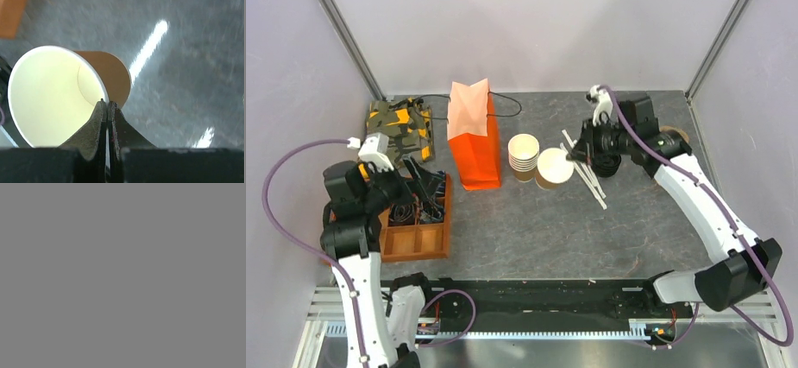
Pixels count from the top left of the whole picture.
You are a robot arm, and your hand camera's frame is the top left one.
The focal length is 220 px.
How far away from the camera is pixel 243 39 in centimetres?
28.7

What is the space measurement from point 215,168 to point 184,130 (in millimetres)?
319

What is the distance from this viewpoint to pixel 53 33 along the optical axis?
424mm

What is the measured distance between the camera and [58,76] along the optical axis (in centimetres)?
20.4

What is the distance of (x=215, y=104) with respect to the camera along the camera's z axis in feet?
1.032

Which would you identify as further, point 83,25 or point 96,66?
point 83,25

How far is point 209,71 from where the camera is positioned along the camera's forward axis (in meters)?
0.312

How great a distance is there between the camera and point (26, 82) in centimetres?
17.5

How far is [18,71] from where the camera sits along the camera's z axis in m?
0.162

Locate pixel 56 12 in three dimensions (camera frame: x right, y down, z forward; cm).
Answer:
(-12.8, -15.3, 41.4)

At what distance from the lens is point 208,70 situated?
1.022 ft

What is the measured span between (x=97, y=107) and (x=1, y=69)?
471 mm

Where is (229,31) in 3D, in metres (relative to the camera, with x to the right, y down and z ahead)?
(0.142, -0.080, 0.293)

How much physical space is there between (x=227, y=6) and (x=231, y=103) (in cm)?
13.0

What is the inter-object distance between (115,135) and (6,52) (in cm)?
49.2

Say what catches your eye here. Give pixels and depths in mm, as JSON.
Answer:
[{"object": "takeout coffee cup", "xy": [45, 93], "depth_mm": 196}]

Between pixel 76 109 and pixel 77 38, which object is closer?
pixel 76 109
